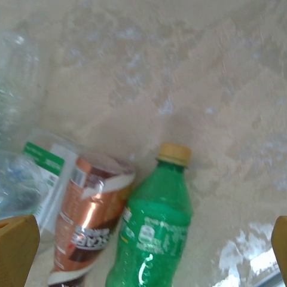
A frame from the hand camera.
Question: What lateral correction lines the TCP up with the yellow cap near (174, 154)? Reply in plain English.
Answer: Probably 0.7 inches right.

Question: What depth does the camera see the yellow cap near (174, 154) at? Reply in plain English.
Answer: Depth: 8.2 inches.

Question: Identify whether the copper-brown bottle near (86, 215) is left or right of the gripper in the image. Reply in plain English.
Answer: My answer: left.

